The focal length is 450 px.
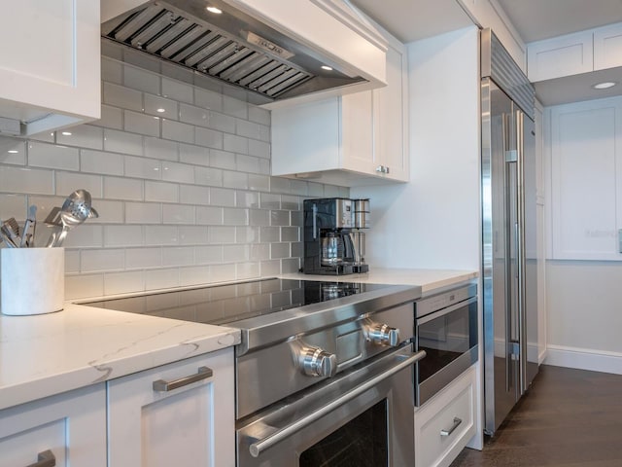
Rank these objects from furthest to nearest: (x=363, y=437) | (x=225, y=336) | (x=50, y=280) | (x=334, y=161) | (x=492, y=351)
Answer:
(x=492, y=351) > (x=334, y=161) > (x=363, y=437) > (x=50, y=280) > (x=225, y=336)

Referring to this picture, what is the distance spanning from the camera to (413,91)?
8.33ft

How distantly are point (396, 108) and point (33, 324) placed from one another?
6.54 ft

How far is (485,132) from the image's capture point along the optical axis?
2.34 meters

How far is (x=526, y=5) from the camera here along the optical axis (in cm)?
266

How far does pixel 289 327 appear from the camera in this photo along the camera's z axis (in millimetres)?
1062

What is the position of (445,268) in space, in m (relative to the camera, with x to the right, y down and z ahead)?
(0.72, 0.18, 2.41)

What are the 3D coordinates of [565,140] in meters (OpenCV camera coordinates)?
(2.14, -0.78, 3.79)

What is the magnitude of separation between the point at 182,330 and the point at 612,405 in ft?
10.3

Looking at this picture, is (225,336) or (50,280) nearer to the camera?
(225,336)

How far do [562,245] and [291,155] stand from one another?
2.85 m

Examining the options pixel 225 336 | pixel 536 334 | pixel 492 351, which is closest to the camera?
pixel 225 336

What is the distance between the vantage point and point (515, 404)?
2811mm

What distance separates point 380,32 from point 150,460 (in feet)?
7.08

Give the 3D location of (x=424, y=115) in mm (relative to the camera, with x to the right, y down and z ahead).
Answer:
(631, -658, 2506)

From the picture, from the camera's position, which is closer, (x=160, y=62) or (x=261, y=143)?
(x=160, y=62)

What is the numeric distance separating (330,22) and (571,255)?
3.21m

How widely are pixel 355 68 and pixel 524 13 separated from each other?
179 centimetres

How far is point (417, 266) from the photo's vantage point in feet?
8.16

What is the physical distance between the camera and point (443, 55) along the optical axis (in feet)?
7.99

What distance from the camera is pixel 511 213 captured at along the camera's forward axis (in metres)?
2.63

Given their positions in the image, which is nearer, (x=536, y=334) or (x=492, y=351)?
(x=492, y=351)

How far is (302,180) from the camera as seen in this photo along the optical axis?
2.31m
